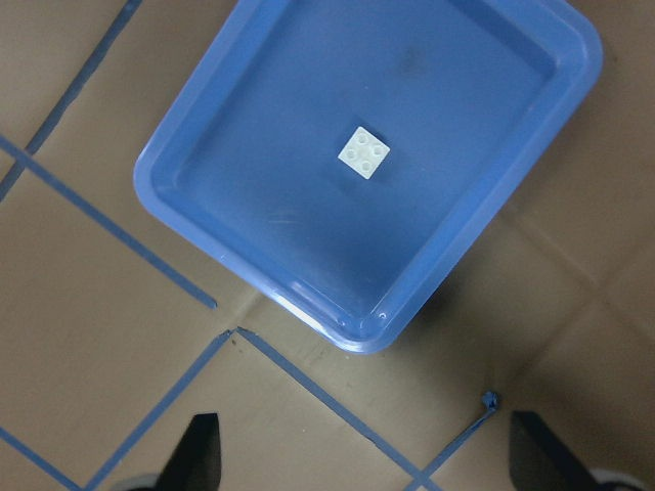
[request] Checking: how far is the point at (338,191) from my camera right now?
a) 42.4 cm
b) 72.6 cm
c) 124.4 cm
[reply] a)
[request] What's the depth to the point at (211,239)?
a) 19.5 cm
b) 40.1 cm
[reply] b)
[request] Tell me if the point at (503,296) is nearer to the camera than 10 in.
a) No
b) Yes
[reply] a)
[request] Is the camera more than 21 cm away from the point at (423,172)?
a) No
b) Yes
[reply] b)
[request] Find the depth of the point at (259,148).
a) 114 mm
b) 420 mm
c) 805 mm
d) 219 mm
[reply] b)
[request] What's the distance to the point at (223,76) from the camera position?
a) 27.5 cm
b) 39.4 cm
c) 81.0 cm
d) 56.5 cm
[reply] b)
